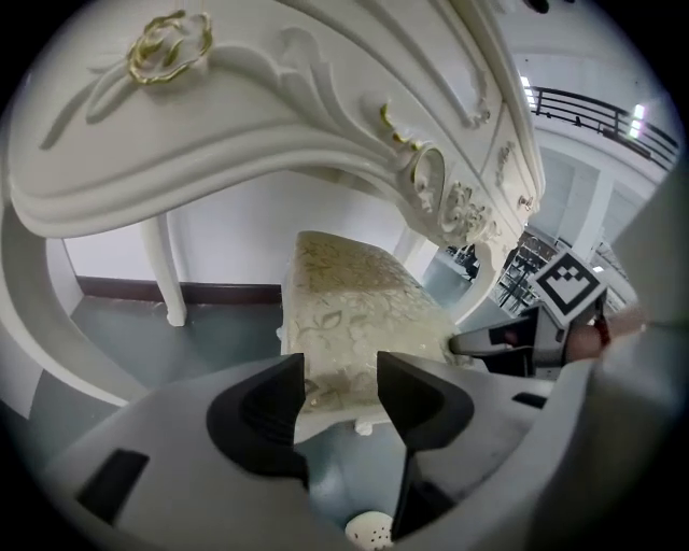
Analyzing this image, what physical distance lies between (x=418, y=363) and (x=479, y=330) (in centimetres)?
15.1

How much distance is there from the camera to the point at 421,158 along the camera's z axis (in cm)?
8.5

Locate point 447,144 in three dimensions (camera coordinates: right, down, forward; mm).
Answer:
(80, -102, 90)

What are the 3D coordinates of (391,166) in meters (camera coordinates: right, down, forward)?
(0.030, -0.069, 0.085)

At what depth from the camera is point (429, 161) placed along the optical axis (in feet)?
0.295

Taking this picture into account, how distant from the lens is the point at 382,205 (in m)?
0.613

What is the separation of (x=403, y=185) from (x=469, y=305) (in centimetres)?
63.0

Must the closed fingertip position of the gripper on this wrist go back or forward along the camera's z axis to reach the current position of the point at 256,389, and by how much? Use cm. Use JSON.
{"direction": "back", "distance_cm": 6.1}

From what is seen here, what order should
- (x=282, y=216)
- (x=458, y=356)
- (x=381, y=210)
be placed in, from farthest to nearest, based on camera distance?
(x=381, y=210), (x=282, y=216), (x=458, y=356)

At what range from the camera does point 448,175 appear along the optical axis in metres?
0.105

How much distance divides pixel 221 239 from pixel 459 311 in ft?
2.897

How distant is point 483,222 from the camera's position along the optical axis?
0.579ft

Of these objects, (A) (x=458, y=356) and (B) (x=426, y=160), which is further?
(A) (x=458, y=356)

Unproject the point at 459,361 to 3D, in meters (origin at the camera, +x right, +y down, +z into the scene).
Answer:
(0.153, 0.108, 0.172)

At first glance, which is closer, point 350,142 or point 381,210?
point 350,142

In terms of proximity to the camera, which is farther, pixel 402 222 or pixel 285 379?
pixel 402 222

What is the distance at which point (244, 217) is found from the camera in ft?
1.422

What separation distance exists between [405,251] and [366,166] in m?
0.741

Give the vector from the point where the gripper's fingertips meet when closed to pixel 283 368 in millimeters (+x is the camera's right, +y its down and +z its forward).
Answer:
(-35, -12, -43)

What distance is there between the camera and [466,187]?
0.125 meters

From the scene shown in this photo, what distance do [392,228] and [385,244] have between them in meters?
0.085

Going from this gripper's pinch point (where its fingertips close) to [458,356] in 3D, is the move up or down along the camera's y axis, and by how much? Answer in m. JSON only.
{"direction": "down", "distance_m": 0.051}

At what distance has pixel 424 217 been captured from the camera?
0.133m

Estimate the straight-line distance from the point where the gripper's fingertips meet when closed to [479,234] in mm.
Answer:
238

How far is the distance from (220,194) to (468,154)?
538mm

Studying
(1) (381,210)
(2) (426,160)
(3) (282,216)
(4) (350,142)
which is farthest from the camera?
(1) (381,210)

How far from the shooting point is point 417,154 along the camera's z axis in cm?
8.1
